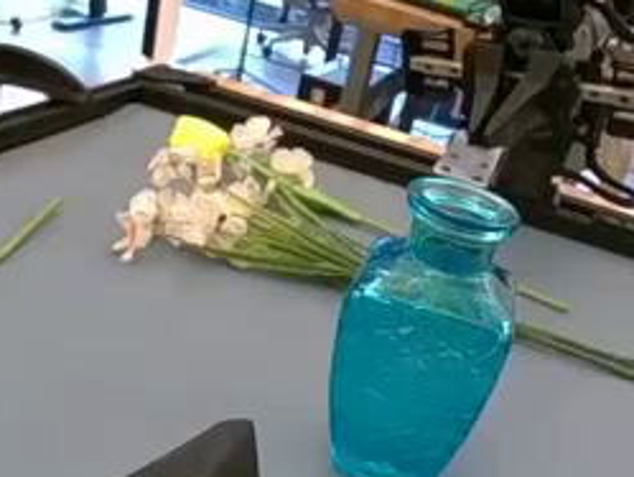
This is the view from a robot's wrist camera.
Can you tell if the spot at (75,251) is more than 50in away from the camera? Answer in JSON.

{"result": false}

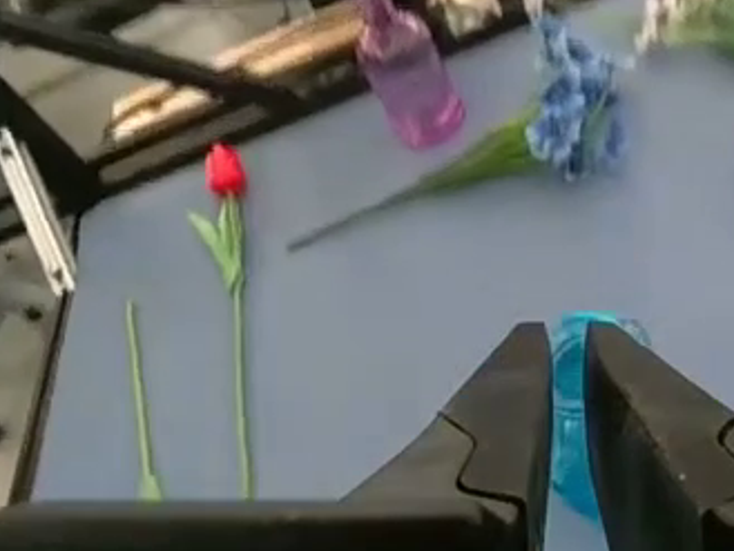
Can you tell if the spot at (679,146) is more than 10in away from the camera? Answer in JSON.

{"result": true}

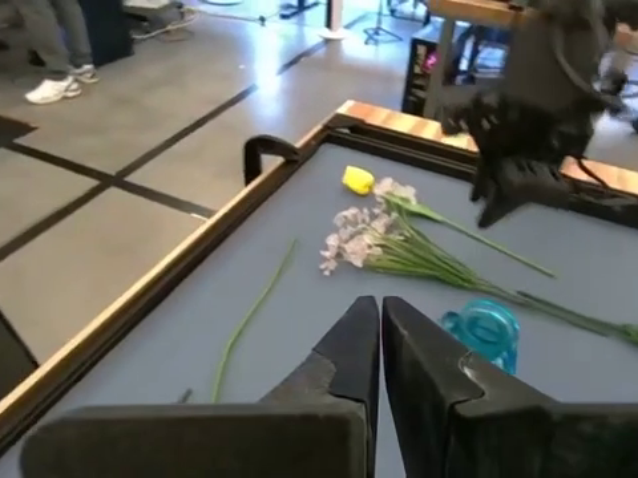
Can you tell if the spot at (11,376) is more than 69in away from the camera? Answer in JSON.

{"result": false}

